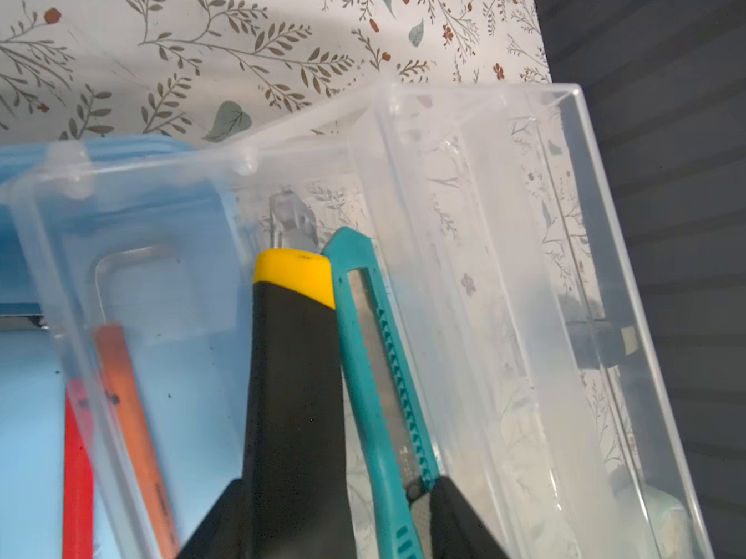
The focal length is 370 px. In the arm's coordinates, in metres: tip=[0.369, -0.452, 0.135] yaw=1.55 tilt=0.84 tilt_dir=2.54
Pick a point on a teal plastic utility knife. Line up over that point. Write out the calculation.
Teal plastic utility knife: at (391, 427)
Going straight down, the gripper lands at: (293, 479)
Gap right in the image ≈ 0.046 m
Gap up in the image ≈ 0.010 m
Image right, in the arm's axes = (cos(yaw), sin(yaw)) = (cos(1.55), sin(1.55)) = (0.021, 1.000)
Image up, in the arm's axes = (-sin(yaw), cos(yaw)) = (-1.000, 0.021)
Move = gap right × image right + gap up × image up = 0.046 × (0.021, 1.000) + 0.010 × (-1.000, 0.021) = (-0.009, 0.046) m
Goal = tip + move = (0.369, -0.452) + (-0.009, 0.046) = (0.360, -0.406) m
Distance to move = √((-0.009)² + 0.046²) = 0.047 m
Lined up to begin with (within 0.02 m)? 0.047 ≥ 0.02, so no
